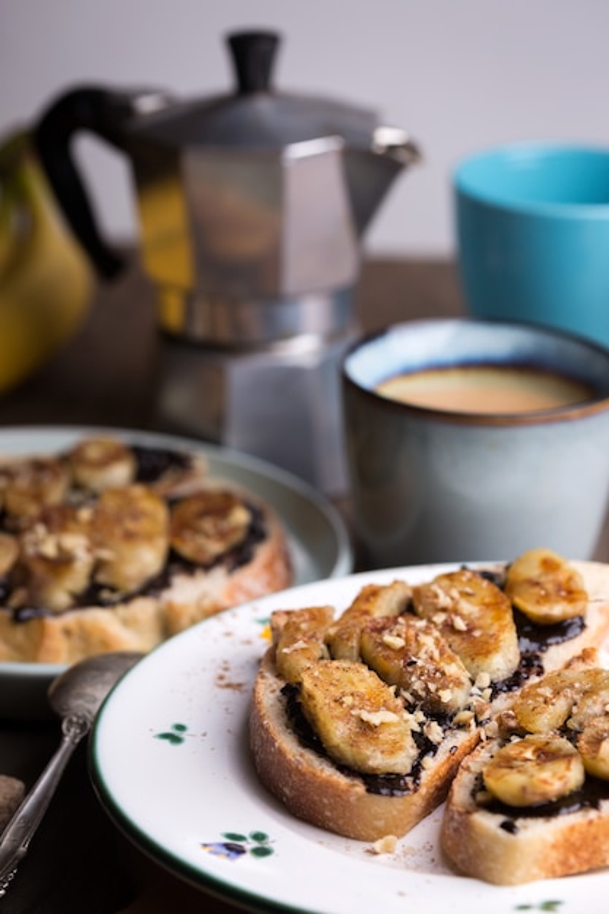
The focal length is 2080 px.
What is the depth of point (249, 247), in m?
0.856
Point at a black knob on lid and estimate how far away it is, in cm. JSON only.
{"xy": [253, 60], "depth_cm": 84.7}
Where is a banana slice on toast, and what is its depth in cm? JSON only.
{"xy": [357, 717], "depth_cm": 58.0}
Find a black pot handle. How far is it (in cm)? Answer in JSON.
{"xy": [63, 164], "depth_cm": 89.3}
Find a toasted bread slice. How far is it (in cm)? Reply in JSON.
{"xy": [335, 784], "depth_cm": 57.1}
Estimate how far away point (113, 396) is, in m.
0.958
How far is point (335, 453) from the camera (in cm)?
89.2
